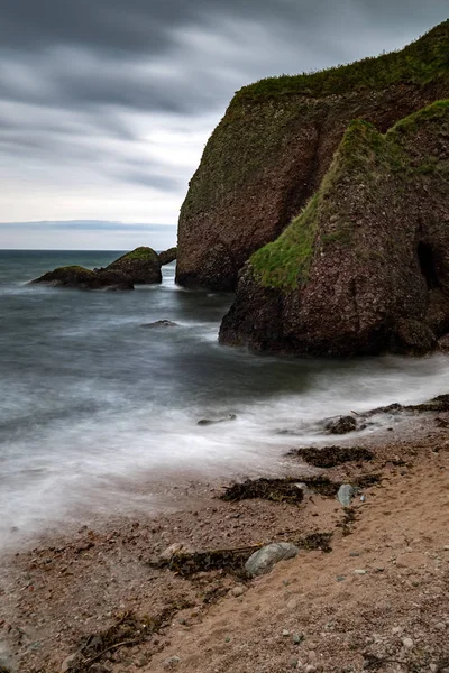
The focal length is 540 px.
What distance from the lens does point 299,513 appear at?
6.17 meters

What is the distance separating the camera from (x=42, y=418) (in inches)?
425

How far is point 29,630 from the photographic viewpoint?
446cm

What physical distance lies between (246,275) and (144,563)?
12.5 metres

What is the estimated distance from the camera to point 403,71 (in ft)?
92.0

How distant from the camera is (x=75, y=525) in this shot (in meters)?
6.22

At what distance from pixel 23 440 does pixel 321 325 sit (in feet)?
27.1

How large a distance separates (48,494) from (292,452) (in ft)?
11.7

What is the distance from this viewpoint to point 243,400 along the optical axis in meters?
11.7

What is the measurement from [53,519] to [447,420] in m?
6.42

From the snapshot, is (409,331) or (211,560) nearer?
(211,560)

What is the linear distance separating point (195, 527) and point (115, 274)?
111 ft

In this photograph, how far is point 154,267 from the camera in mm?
41719

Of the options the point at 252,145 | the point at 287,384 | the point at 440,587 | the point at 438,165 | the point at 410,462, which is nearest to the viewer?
the point at 440,587

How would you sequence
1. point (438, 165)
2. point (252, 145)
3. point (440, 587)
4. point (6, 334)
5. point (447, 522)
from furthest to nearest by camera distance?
point (252, 145) > point (6, 334) > point (438, 165) > point (447, 522) > point (440, 587)

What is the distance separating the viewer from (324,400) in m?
11.4

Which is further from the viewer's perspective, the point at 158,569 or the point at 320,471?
the point at 320,471

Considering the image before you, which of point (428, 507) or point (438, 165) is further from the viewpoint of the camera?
point (438, 165)

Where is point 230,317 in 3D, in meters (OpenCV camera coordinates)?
(0.20, -0.60, 17.42)

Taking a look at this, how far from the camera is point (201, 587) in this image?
488 cm

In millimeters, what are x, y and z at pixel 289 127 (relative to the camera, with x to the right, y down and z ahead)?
(3704, -12013, 30781)

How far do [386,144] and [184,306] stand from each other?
48.7 ft

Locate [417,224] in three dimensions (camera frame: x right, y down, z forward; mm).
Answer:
(5776, -3351, 16094)
